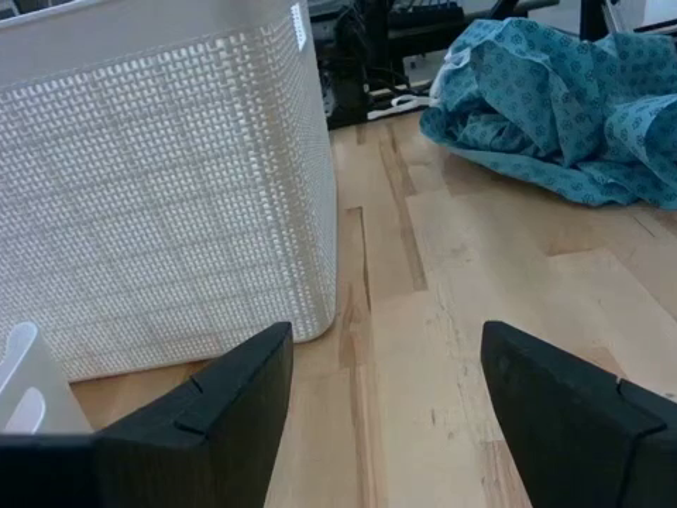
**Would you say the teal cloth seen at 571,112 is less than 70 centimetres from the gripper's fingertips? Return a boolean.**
true

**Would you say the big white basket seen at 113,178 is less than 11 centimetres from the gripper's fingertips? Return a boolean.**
false

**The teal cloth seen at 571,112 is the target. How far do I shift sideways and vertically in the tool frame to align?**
right 17.5 centimetres, then up 4.1 centimetres

